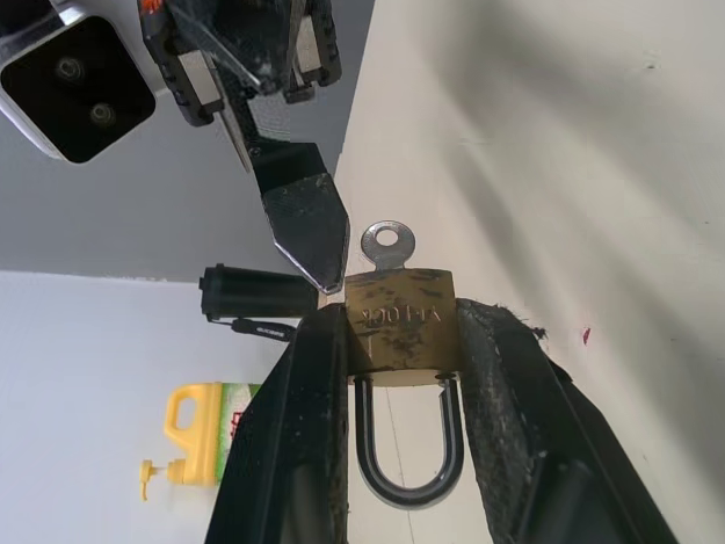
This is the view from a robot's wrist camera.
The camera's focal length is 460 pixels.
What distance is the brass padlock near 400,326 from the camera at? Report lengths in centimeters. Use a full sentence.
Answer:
From the lens, the brass padlock near 400,326 is about 9.2 centimeters away.
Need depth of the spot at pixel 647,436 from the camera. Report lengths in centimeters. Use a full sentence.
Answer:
Measured from the camera, the spot at pixel 647,436 is 13.0 centimeters away.
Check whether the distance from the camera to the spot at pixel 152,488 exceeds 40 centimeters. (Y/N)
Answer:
Y
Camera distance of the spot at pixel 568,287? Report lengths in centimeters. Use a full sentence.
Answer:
The spot at pixel 568,287 appears at a camera distance of 16.7 centimeters.
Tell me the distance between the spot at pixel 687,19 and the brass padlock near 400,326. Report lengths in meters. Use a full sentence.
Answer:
The vector from the spot at pixel 687,19 to the brass padlock near 400,326 has a length of 0.122 meters.
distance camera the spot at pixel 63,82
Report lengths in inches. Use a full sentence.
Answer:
The estimated depth of the spot at pixel 63,82 from the camera is 5.8 inches.
